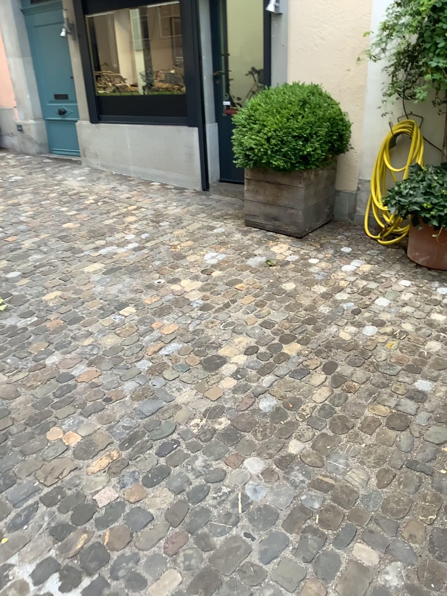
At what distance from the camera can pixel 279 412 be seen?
2.21 meters

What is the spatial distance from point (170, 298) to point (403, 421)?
1629 millimetres

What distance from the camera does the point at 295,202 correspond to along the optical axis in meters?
3.99

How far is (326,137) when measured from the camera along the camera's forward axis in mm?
3732

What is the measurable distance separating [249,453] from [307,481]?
26cm

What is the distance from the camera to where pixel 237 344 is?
2703 millimetres

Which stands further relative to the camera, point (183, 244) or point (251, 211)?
point (251, 211)

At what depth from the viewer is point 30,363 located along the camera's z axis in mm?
2568

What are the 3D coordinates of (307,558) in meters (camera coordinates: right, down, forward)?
(0.27, 0.84, 1.56)

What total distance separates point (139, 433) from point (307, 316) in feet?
4.29

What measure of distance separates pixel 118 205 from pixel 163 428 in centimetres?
331

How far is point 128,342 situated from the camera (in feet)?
8.96

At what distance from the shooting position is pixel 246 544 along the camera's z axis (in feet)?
5.29

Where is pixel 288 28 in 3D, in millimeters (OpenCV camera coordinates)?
(576, -2295, 4312)

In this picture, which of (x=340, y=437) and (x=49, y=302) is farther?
(x=49, y=302)

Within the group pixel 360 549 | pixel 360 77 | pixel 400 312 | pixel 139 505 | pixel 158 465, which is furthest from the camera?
pixel 360 77

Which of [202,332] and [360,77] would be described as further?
[360,77]

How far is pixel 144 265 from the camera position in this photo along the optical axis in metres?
3.67

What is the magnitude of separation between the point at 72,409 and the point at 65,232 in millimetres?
2430

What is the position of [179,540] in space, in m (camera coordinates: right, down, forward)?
(-0.14, 0.82, 1.64)

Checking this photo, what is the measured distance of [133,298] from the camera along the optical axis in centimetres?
320

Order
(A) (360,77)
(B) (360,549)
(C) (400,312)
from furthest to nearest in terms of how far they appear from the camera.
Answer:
(A) (360,77) > (C) (400,312) > (B) (360,549)

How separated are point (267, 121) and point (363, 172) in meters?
1.03
